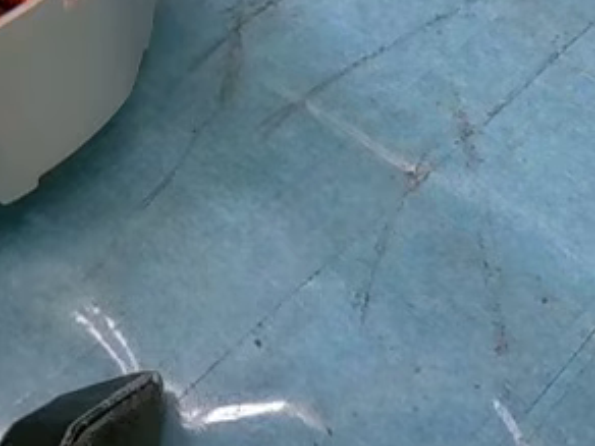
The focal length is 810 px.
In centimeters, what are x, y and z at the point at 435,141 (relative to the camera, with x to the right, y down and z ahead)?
(2.2, -1.3, 13.1)

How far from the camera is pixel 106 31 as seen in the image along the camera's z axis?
0.363ft

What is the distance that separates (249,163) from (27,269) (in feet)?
0.120

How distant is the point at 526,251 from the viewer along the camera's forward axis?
0.119 metres

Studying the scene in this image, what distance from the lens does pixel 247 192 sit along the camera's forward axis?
12.4 centimetres

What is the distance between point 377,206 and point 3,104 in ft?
0.177

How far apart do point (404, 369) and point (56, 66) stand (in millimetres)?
59

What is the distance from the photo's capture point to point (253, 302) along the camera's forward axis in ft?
0.369

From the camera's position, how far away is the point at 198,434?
101 millimetres

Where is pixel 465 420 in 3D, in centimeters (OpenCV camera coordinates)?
(2.2, 2.6, 10.3)

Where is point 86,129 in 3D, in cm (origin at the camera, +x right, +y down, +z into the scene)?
(-2.9, -1.3, 11.5)

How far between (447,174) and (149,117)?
0.048 metres

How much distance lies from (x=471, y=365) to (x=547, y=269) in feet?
0.067

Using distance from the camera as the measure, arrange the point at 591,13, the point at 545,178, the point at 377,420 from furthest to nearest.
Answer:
the point at 591,13, the point at 545,178, the point at 377,420

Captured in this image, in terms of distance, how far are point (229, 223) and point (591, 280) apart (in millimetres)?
54

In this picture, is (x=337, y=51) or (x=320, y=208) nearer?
(x=320, y=208)

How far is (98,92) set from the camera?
11.4 cm

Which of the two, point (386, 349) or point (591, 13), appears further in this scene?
point (591, 13)

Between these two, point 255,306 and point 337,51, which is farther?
point 337,51

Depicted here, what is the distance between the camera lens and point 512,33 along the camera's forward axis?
146 mm

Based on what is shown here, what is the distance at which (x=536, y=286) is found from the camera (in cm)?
11.5

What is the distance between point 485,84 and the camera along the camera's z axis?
5.46 inches

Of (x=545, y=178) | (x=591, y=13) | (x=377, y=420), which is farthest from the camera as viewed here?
(x=591, y=13)
